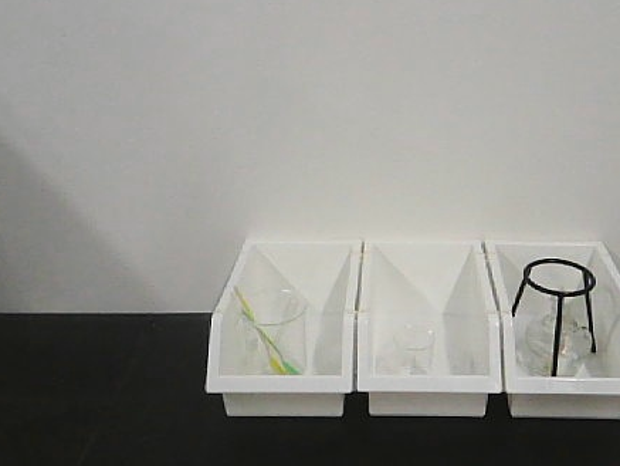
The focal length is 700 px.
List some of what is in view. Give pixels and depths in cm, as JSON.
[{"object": "black wire tripod stand", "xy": [558, 277], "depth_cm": 92.0}, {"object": "small clear glass beaker", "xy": [412, 343], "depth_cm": 88.5}, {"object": "yellow green plastic dropper", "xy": [278, 360], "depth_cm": 84.0}, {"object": "clear glass flask", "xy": [538, 318], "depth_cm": 94.7}]
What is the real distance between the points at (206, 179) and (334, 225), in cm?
17.2
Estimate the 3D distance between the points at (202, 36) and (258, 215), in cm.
23.1
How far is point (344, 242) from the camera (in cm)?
91.8
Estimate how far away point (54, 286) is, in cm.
95.6
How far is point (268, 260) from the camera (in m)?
0.920
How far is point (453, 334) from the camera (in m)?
0.917
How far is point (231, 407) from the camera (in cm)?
77.0
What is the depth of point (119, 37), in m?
0.823
